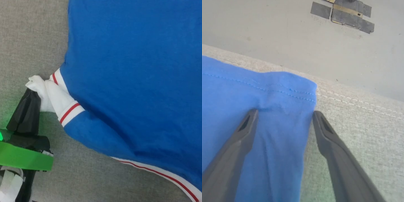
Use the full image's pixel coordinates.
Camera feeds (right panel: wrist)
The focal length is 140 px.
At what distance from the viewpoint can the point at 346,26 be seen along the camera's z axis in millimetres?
553

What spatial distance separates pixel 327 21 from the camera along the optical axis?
0.521 meters

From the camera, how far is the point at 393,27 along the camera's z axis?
58.7 cm

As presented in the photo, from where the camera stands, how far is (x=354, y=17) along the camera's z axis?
56.8 cm

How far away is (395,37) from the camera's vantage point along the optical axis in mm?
586
